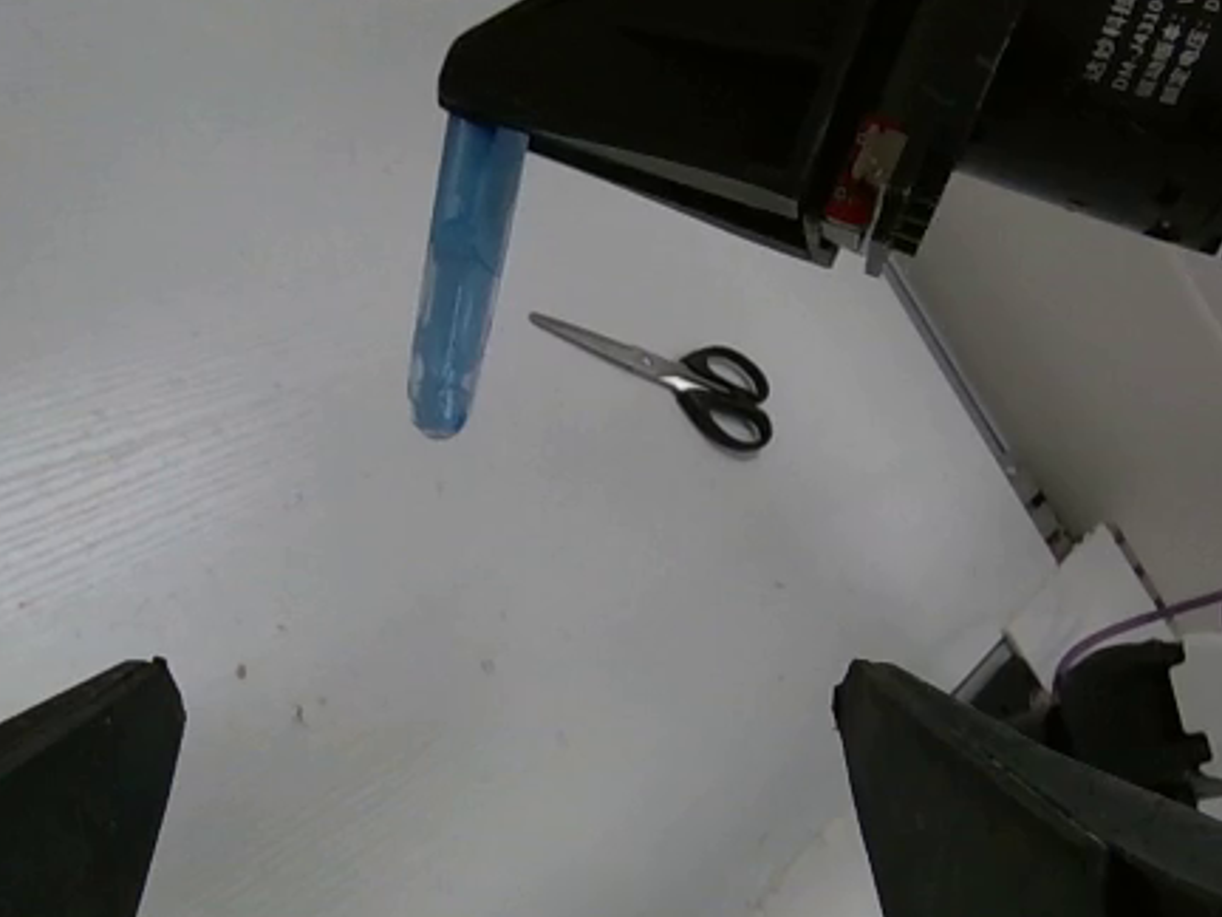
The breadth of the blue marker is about 1.4 cm.
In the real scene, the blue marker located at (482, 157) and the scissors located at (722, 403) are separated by 41.0 cm, point to point.
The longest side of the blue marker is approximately 6.3 cm.
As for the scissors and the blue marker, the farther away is the scissors.
